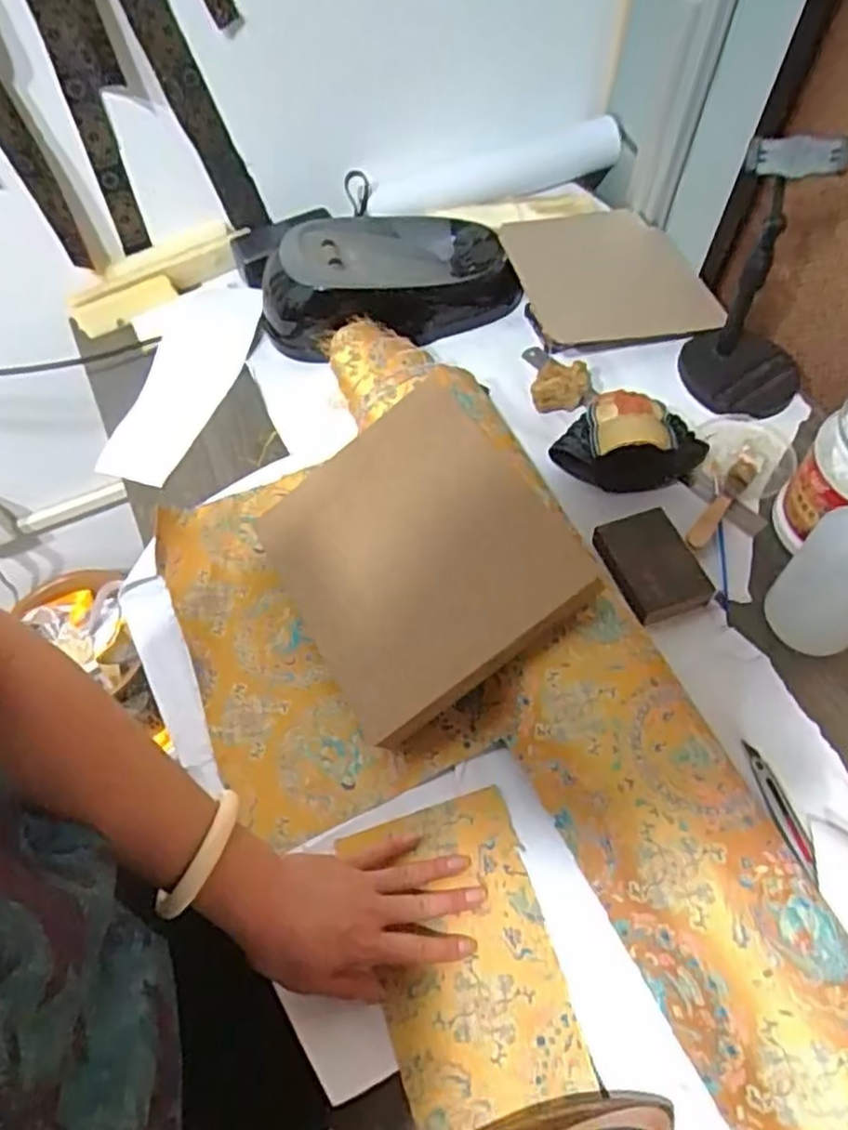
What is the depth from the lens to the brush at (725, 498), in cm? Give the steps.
Edge pixels: (751, 459), (690, 548)
True span across the view ≈ 10.4 cm
Span in the image = √((751 − 690)² + (548 − 459)²) = 108 px
Focal length ≈ 720 px
Depth = focal length × true span / span in the image = 720 × 10.4 / 108 = 69.3 cm
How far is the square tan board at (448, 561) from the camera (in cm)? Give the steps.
Edge pixels: (305, 632), (526, 465)
True span across the view ≈ 24.1 cm
Span in the image = √((526 − 305)² + (632 − 465)²) = 277 px
Depth = focal length × true span / span in the image = 720 × 24.1 / 277 = 62.6 cm
